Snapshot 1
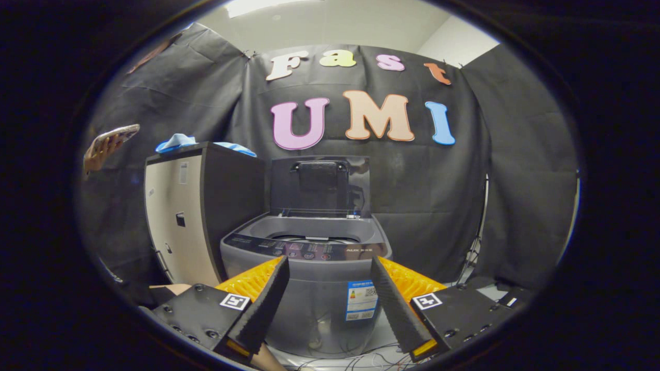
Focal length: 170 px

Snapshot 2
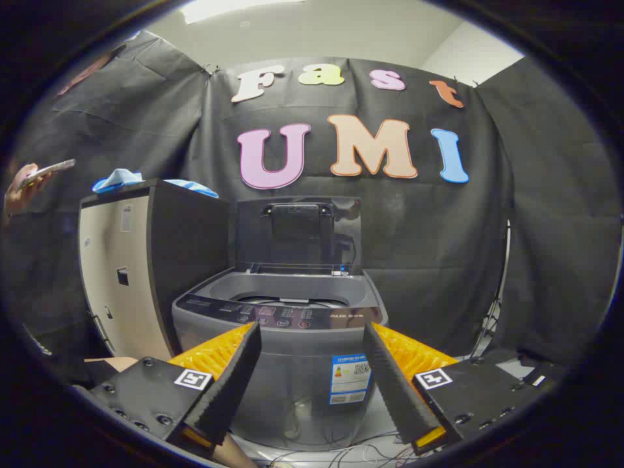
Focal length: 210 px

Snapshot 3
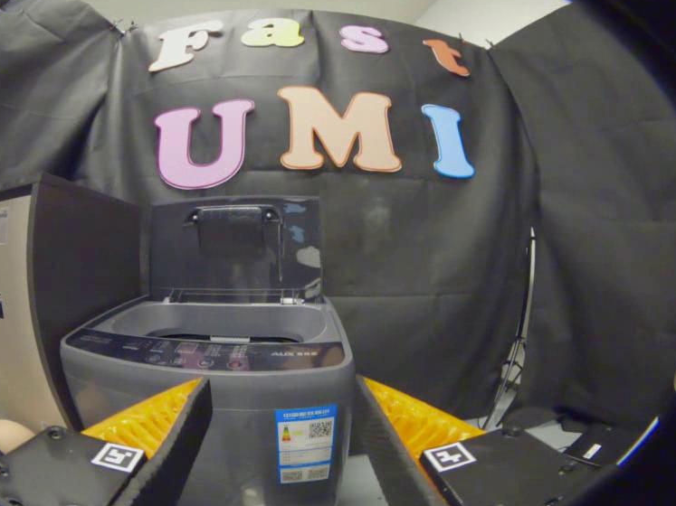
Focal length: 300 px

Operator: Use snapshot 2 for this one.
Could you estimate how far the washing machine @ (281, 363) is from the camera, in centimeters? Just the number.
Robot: 23.7
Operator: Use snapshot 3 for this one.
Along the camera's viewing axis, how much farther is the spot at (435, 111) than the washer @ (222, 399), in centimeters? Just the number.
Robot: 58.5
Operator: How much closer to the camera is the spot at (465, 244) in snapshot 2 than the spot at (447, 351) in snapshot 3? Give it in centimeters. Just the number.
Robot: 12.2
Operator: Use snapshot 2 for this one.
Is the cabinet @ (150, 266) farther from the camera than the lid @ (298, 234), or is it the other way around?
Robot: lid
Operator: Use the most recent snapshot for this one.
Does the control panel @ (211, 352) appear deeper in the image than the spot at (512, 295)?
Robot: Nope.
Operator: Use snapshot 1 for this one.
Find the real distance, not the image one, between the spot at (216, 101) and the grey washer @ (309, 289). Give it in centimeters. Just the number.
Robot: 102.2
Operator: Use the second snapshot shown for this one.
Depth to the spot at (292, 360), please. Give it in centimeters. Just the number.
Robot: 23.7
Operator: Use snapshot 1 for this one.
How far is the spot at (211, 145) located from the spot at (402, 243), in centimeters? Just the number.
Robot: 83.3
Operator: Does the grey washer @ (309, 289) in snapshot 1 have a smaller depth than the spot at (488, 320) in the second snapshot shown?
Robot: Yep.
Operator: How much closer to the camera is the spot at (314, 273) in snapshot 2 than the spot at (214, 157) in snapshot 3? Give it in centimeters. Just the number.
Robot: 16.7
